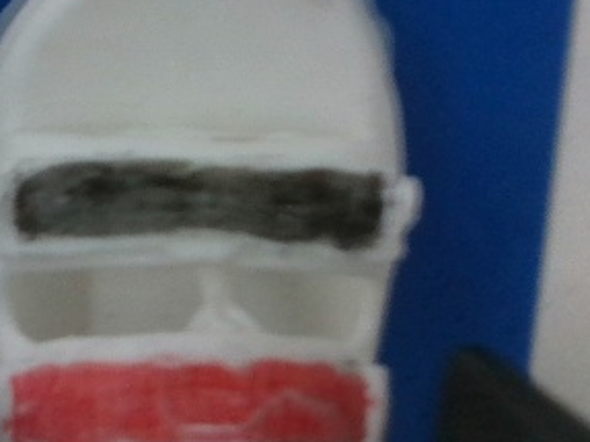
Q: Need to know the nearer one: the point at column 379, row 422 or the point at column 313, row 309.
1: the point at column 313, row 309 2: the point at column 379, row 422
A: 1
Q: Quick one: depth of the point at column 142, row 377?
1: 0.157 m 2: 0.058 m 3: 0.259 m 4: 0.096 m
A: 4
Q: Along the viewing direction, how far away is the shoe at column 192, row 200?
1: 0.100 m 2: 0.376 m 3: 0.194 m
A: 1
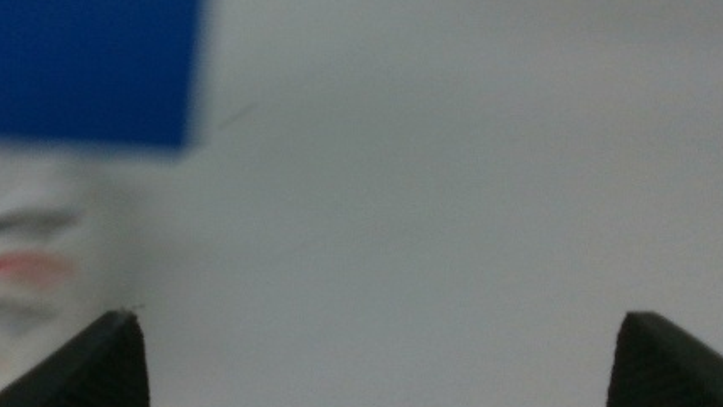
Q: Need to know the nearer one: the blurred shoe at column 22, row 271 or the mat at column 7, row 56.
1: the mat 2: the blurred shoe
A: 2
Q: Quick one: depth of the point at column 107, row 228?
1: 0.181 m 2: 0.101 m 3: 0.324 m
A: 3
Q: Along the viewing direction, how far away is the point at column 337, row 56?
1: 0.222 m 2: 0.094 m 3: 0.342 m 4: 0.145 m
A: 3
